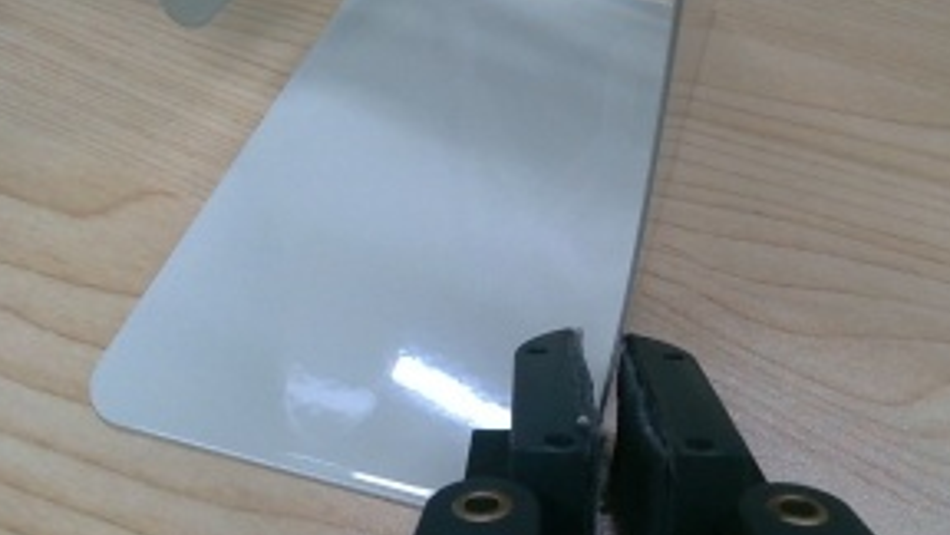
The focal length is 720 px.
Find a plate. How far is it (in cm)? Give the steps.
Location: (404, 226)
Endpoints: (228, 175), (628, 275)
Apparent size = sqrt((628 - 228)^2 + (275 - 175)^2) = 412 px
True size ≈ 8.4 cm
Distance = focal length * true size / apparent size = 720 * 8.4 / 412 = 14.7 cm
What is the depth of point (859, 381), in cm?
11.9
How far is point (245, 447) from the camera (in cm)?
11.5
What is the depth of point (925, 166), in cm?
14.4
